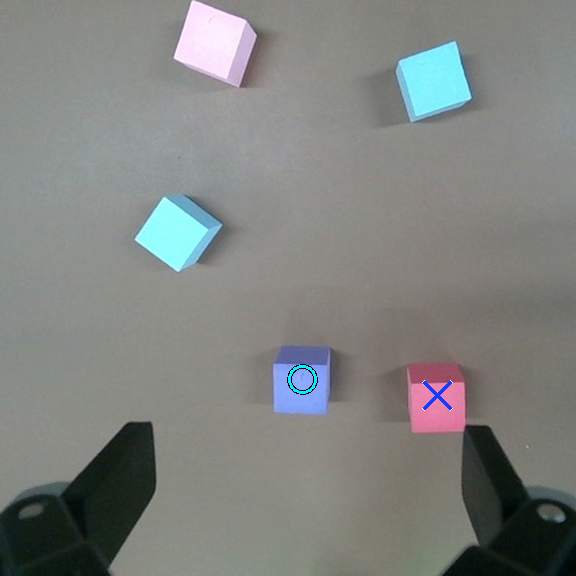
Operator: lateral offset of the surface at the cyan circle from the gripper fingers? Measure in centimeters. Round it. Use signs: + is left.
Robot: 3
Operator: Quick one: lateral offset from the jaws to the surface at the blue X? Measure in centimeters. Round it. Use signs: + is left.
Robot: -12
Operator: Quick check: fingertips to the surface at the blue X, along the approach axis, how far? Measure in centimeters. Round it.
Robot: 41
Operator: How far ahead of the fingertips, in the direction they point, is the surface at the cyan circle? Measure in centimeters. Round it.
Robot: 42
